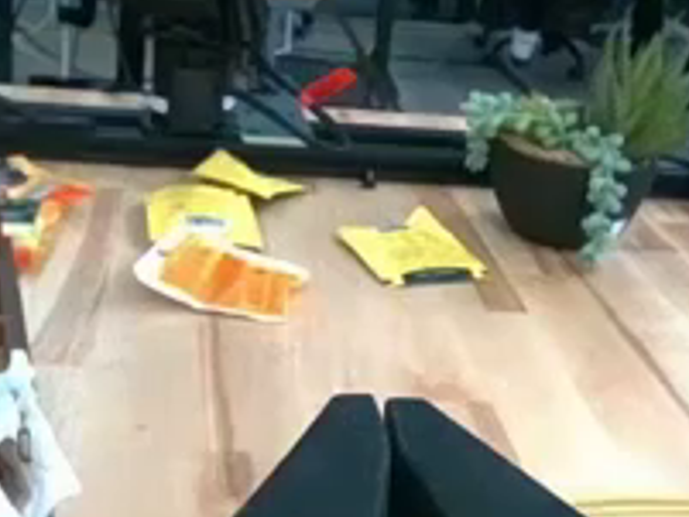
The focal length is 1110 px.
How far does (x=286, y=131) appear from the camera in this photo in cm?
76.4

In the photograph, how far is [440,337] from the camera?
1.802 ft

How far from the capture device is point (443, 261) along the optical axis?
2.064 ft

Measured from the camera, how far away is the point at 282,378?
0.495 m

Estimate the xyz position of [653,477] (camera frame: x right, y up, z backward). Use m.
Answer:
(0.124, -0.088, -0.454)

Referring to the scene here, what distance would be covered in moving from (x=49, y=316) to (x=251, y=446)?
13.9cm

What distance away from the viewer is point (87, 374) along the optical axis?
47.8cm

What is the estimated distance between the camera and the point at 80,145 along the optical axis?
73.6cm

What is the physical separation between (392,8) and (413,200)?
3.881m

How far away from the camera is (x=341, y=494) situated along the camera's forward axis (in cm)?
8.2

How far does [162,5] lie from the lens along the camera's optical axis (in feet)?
2.262

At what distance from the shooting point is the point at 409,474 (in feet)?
0.290

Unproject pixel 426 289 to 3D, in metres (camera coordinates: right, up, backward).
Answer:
(0.043, -0.016, -0.600)

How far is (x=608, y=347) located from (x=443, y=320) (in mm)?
82

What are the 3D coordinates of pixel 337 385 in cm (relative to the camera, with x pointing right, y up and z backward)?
(-0.4, -5.6, -49.4)

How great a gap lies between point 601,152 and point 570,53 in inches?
162.42

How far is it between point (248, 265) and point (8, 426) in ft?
1.003

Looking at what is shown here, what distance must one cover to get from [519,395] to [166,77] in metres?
0.348
